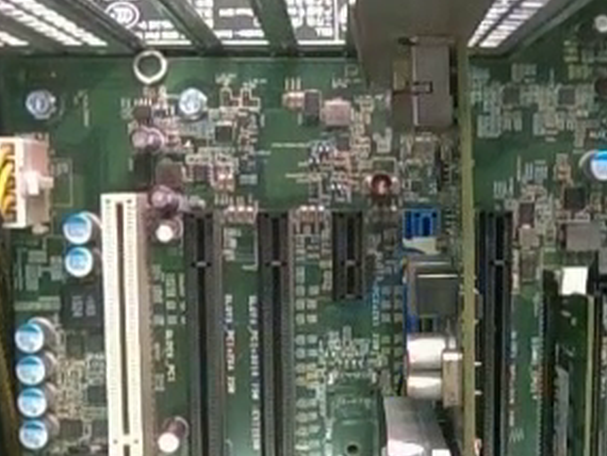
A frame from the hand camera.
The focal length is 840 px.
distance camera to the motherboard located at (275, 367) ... 9.4 inches.
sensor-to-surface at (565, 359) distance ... 9.2 inches.
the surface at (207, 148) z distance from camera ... 9.4 inches.
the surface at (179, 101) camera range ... 9.4 inches.
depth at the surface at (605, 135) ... 9.2 inches.
